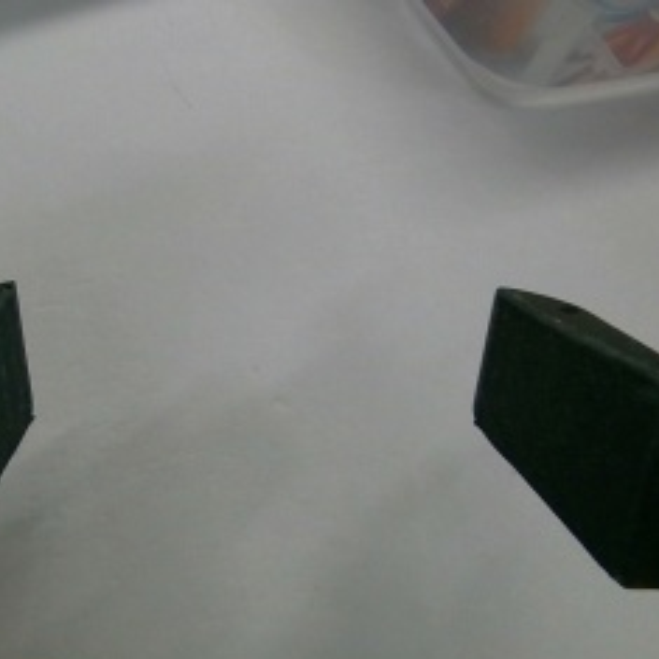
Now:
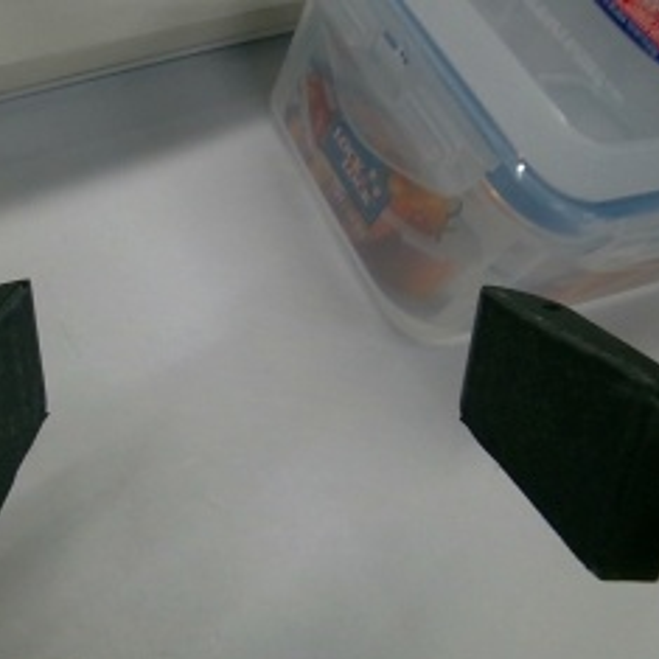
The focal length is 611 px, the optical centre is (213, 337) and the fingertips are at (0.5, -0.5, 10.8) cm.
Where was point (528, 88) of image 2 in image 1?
out of view
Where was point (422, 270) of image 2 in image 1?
[508, 14]
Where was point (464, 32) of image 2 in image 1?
out of view
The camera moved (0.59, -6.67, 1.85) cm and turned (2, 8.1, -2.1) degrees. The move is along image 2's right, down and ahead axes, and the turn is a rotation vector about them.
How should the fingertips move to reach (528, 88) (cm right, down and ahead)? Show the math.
Same point in image 1: out of view, so can't triangulate
Depth: about 14.7 cm
Right of the camera: about 7.7 cm
Down from the camera: about -6.1 cm
From the fingertips = (right, down, depth) - fingertips = (7.7, -6.1, 14.7) - (0.5, -0.5, 10.8) = (7.2, -5.6, 3.9) cm
Is that point where the fingertips would close? no
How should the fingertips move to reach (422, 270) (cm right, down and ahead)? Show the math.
Same point in image 1: (508, 14)
Lens distortion: small
Corrected for the turn = (508, 14) rotated by (-2, -8.1, 2.1) degrees = (414, 66)
Disparity in y = 66 - 270 = -204 px
Pixels from centre = 66 - 337 = -271 px
Depth = (focal length * move down - pixels from centre * move ahead) / disparity = (611 * (-6.67) - (-271) * 1.85) / (-204) = (-4075.37 - (-501.35)) / (-204) = -3574.02 / (-204) = 17.5 cm
Right of the camera = (x - centre x) * depth / focal length = (422 - 213) * 17.5 / 611 = 6.0 cm
Down from the camera = (y - centre y) * depth / focal length = (270 - 337) * 17.5 / 611 = -1.9 cm
From the fingertips = (right, down, depth) - fingertips = (6.0, -1.9, 17.5) - (0.5, -0.5, 10.8) = (5.5, -1.4, 6.7) cm
Is that point where the fingertips would close? no
